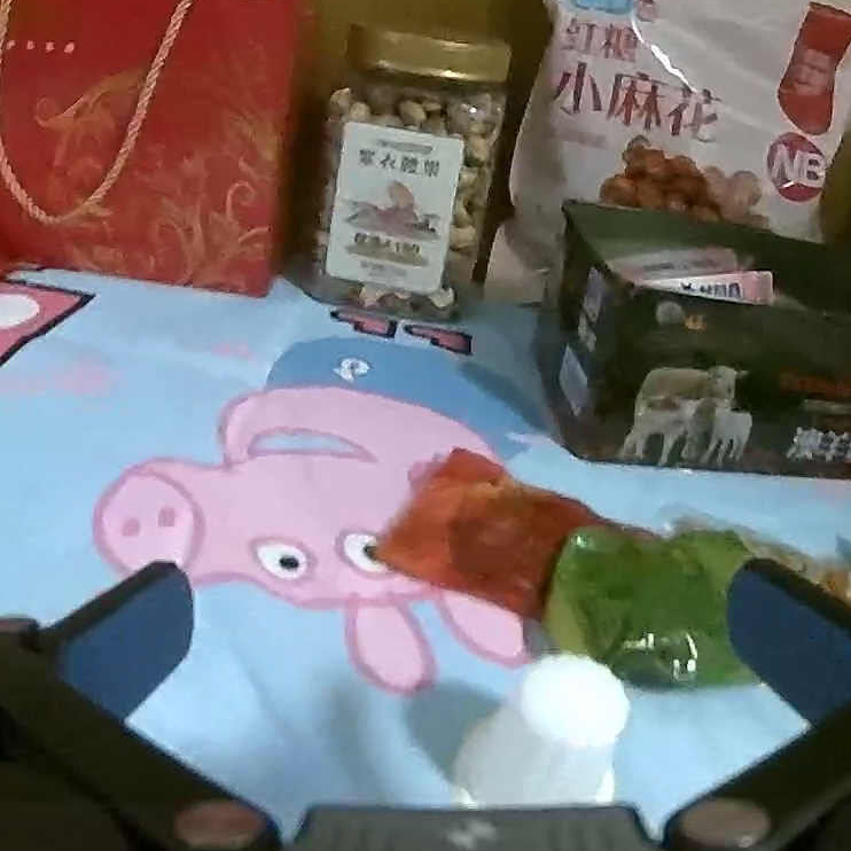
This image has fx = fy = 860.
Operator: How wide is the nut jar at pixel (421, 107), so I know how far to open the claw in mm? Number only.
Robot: 89
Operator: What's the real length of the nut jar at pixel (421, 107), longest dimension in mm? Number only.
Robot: 150
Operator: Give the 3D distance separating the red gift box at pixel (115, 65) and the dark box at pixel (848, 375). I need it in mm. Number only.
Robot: 384
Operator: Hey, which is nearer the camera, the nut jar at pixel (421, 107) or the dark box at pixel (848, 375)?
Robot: dark box
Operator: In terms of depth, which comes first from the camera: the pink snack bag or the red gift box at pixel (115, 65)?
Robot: red gift box
